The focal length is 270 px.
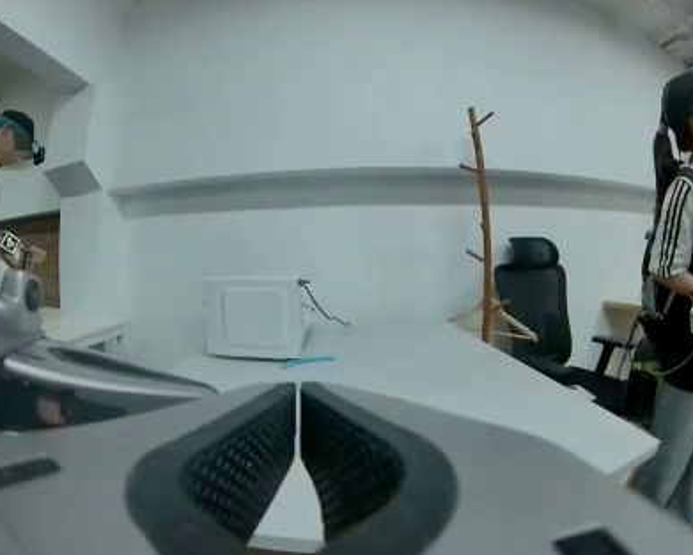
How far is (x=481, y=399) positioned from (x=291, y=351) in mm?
507

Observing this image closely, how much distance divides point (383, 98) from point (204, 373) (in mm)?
1417

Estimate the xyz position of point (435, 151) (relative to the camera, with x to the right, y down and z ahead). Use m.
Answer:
(0.453, -0.603, 1.231)

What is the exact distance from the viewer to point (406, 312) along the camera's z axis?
1.403 metres

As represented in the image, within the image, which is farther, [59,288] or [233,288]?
[59,288]

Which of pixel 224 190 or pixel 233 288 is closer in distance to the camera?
pixel 233 288

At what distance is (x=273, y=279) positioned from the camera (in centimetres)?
74.6

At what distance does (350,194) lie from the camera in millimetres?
1341

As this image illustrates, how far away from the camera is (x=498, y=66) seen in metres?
1.239

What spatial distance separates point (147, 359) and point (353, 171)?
62.31 inches

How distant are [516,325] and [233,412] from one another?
132.1 centimetres

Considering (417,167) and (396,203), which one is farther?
(396,203)

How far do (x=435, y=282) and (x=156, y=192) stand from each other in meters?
1.639

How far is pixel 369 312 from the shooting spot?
4.543 feet

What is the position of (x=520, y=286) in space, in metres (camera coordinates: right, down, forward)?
(0.925, 0.060, 1.355)

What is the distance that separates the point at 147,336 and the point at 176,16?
2119 mm

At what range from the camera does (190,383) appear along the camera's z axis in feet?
0.372

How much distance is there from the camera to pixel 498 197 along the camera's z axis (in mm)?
1406

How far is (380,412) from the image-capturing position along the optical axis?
3.33 inches

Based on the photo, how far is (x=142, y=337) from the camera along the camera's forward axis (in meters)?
1.286

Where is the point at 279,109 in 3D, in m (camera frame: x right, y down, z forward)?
(-0.312, -0.846, 1.153)
